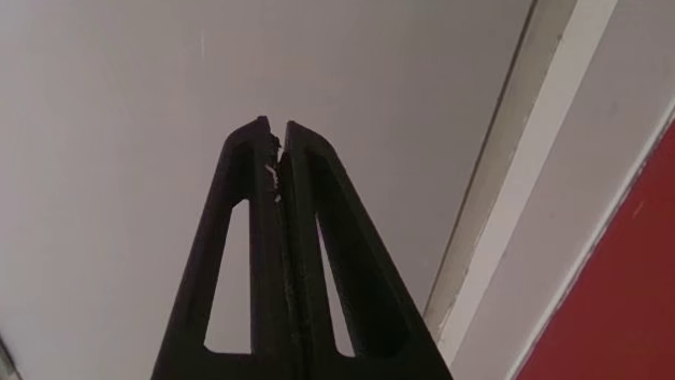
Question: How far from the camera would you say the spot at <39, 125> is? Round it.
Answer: 54 centimeters.

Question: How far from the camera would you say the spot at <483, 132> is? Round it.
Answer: 65 centimeters.

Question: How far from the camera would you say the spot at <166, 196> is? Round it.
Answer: 63 centimeters.

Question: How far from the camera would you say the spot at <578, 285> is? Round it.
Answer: 77 centimeters.

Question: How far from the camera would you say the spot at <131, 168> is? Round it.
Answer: 59 centimeters.

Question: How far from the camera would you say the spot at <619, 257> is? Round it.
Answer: 70 centimeters.

